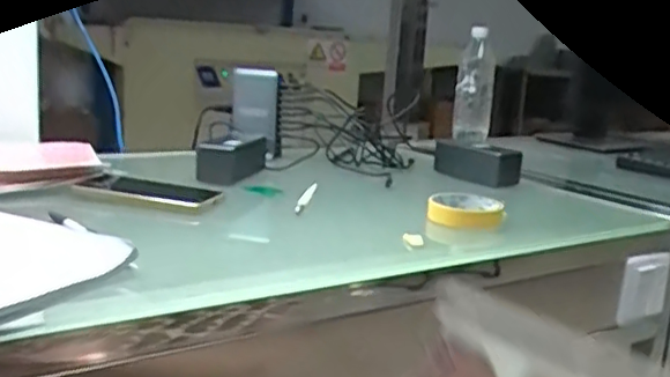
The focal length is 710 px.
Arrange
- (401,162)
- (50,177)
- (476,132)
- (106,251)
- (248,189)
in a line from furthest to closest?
(476,132) > (401,162) > (248,189) > (50,177) > (106,251)

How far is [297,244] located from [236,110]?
252 mm

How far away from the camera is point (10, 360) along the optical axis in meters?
0.473

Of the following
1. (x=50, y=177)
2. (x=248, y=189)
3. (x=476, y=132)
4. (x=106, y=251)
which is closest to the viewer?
(x=106, y=251)

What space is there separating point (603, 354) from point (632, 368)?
0.059 meters

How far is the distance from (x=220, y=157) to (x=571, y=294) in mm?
457

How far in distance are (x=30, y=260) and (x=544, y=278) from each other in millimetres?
567

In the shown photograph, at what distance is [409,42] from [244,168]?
0.498 meters

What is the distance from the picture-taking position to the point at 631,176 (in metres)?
1.201

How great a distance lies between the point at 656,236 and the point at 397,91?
1.885 ft

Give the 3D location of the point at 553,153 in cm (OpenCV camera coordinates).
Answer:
(43.7, -7.0, 141.5)

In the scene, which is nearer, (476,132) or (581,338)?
(581,338)

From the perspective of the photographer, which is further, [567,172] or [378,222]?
[567,172]

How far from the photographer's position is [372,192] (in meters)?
1.160

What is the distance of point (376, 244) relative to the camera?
1.205 meters

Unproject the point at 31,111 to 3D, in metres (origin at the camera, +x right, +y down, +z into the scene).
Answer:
(-0.481, -0.122, 1.125)

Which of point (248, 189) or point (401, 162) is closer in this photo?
point (248, 189)

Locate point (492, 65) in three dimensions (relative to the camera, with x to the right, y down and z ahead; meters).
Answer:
(0.300, -0.234, 1.349)

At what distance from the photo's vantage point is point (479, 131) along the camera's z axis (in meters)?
1.367

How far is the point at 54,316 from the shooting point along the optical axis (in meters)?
0.485

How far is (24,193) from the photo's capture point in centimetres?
77.9

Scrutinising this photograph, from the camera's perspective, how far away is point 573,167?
1379 mm

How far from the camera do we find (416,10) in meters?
1.279
